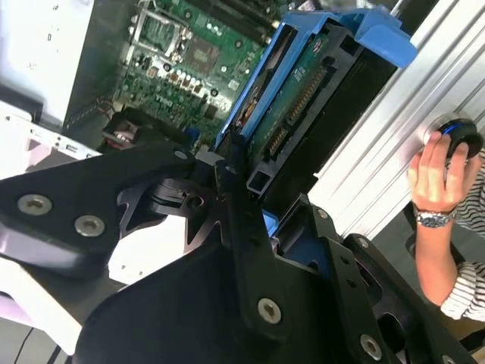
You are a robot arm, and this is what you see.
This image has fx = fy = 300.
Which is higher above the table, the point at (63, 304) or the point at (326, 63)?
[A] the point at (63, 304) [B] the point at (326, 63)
[A]
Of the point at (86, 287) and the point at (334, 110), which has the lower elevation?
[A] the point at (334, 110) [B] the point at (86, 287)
[A]
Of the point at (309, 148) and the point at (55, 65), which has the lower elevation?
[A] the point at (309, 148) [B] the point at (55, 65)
[B]
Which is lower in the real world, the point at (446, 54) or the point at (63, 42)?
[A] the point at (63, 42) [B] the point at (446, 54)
[B]
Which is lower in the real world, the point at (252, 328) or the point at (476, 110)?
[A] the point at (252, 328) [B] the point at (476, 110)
[B]
